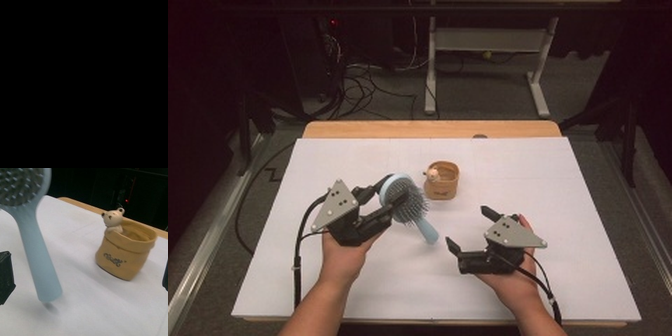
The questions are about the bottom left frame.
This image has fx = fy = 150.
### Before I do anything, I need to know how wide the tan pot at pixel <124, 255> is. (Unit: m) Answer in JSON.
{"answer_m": 0.072}

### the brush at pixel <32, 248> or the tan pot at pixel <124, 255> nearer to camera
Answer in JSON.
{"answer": "brush"}

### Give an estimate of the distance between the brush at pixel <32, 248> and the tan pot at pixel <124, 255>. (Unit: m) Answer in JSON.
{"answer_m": 0.136}

